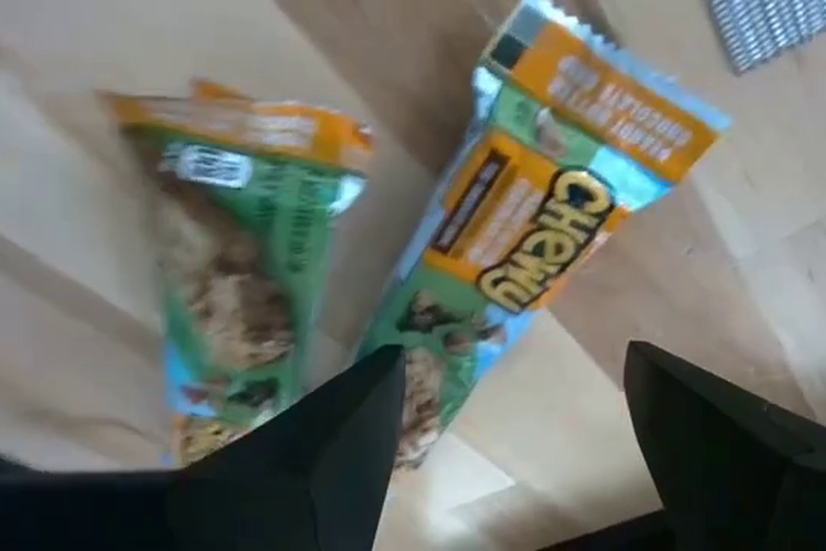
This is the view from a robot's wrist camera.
**Determine, in the wrist camera frame, whether the TCP must shift up or down to point straight at the orange-and-green Chewy bar at (x=545, y=245).**
Up.

**Determine, in the wrist camera frame, whether the TCP must shift up or down to point straight at the green bar at (x=231, y=291).**
Up.

**How far ahead of the fingertips, along the approach axis, is the green bar at (x=231, y=291), in cm?**
0.6cm.

**Quick one: lateral offset from the jaws to the orange-and-green Chewy bar at (x=545, y=245), in cm?**
Right: 0.5cm.

**left/right distance from the fingertips to the green bar at (x=231, y=291)
Use cm.**
Left: 6.2cm.

